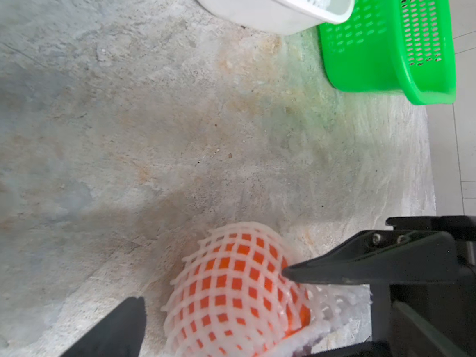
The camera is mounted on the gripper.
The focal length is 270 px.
Would you say the orange at (299, 318) is less than 4 centimetres from the gripper's fingertips?
=> no
